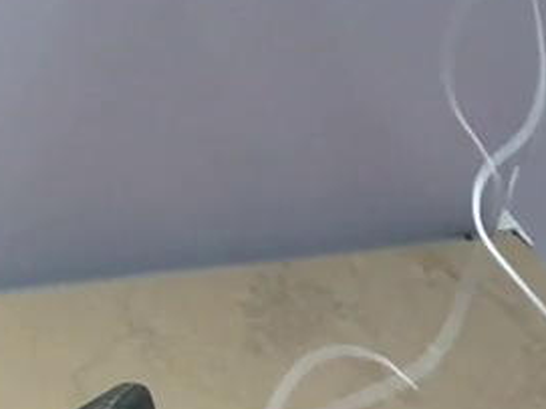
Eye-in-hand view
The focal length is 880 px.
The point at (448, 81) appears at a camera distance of 85 cm.
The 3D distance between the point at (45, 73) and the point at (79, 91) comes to 3 cm.
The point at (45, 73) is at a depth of 72 cm.
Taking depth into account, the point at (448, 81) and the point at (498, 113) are 8 cm apart.
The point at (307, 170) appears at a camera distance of 85 cm.
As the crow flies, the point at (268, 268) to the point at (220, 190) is 9 cm.
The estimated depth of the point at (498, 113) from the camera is 89 cm.
